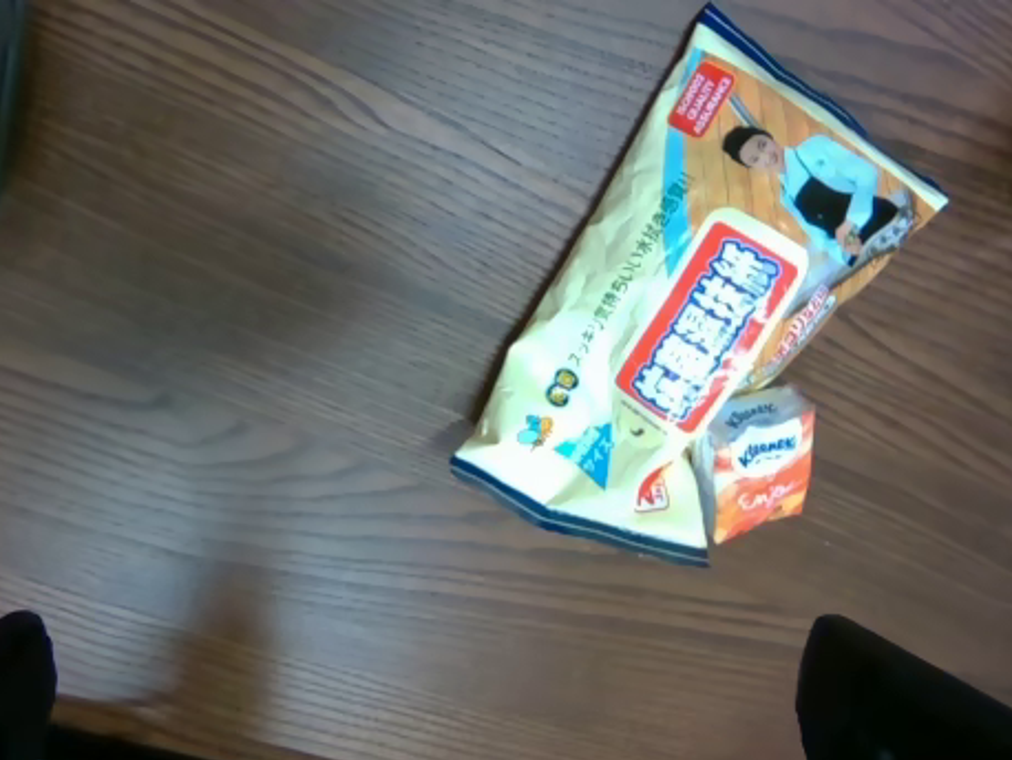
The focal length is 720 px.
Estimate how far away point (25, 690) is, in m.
0.091
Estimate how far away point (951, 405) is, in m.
0.385
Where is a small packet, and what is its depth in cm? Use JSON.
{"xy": [754, 449], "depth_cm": 34.4}
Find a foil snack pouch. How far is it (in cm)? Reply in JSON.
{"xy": [759, 210], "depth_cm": 32.1}
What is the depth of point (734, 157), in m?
0.318
